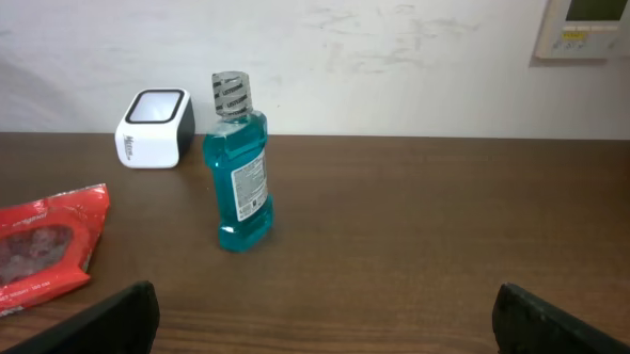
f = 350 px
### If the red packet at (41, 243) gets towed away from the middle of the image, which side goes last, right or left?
Right

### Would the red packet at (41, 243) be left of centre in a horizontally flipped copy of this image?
No

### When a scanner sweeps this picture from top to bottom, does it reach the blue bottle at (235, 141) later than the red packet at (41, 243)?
No

